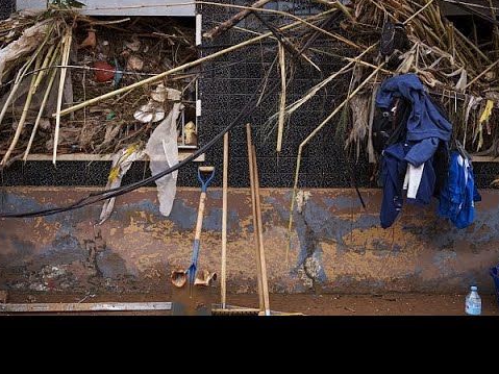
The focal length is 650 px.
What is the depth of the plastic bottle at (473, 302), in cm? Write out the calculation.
Edge pixels: (473, 285), (473, 315)
Physical size ~ 24.5 cm
Size in the image = 315 - 285 = 30 px
Depth = focal length * physical size / size in the image = 650 * 24.5 / 30 = 530.8 cm
